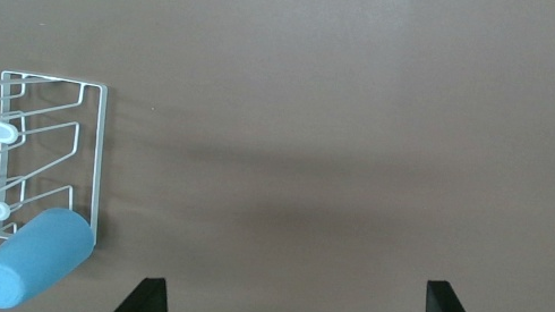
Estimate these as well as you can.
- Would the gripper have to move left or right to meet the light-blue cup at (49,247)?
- Left!
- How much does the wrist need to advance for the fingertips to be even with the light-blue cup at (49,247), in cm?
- 28.7 centimetres more.
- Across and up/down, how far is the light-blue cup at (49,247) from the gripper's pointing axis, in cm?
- Shift 28.3 centimetres to the left and 9.5 centimetres down.
